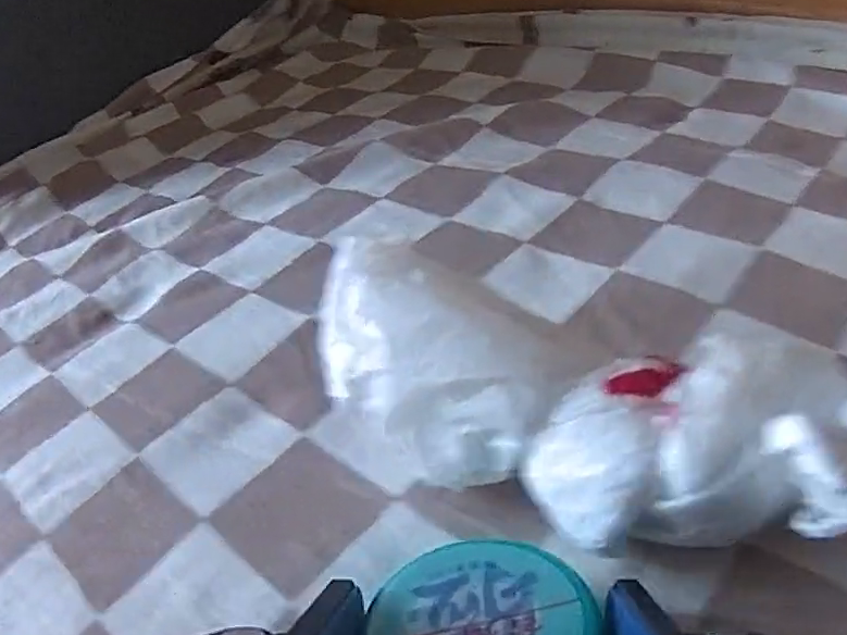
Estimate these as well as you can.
Poking the checkered cloth seen at <49, 421> so it moves away from the image's vertical centre line: right or left side? right
Which half of the photo would you search to find the part of the checkered cloth seen at <49, 421>, left or right? left
